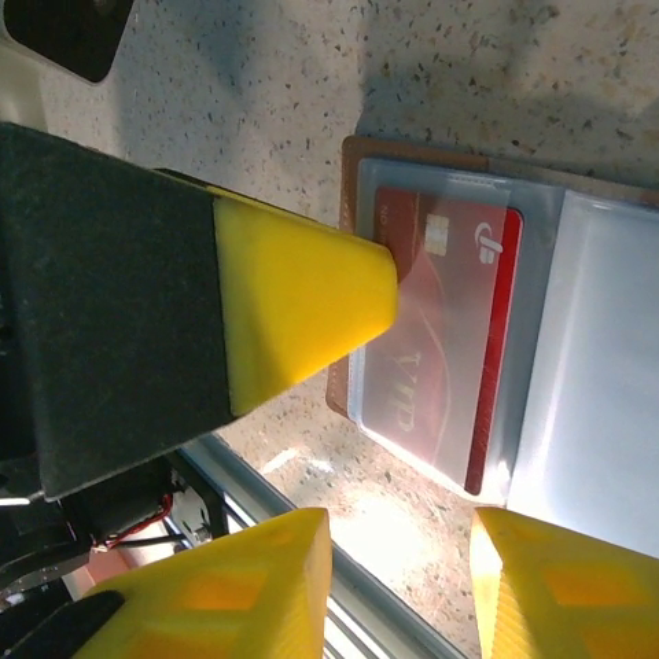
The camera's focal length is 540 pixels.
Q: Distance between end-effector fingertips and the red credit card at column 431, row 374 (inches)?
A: 3.0
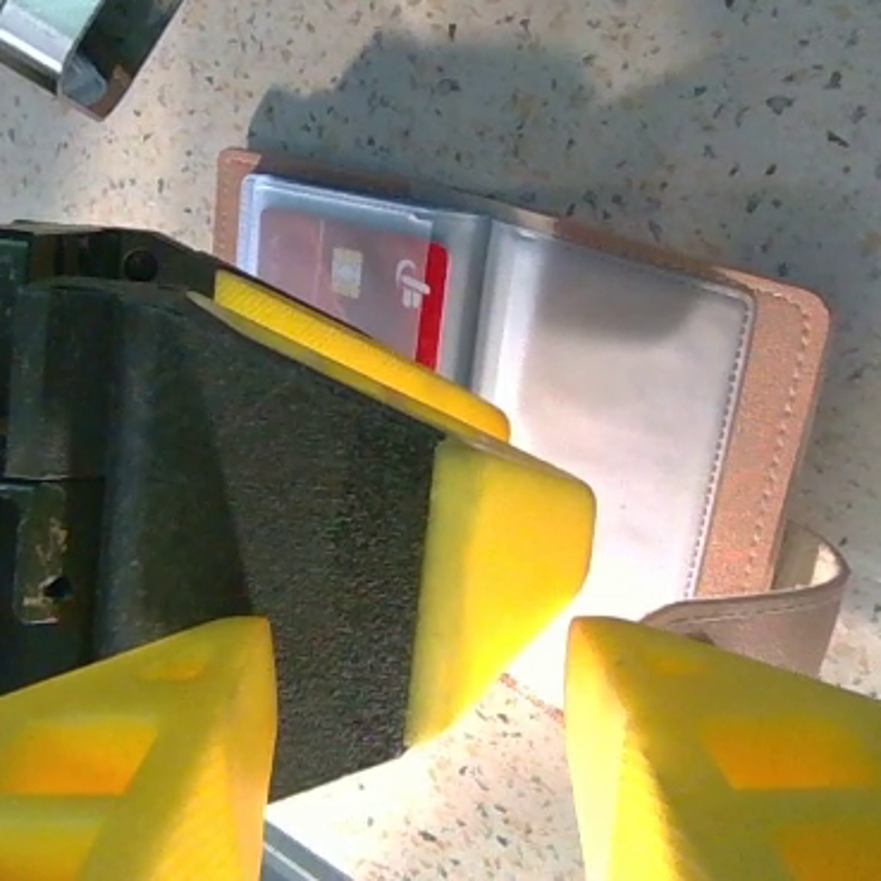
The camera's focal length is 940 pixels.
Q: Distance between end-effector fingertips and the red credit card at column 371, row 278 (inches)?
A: 4.9
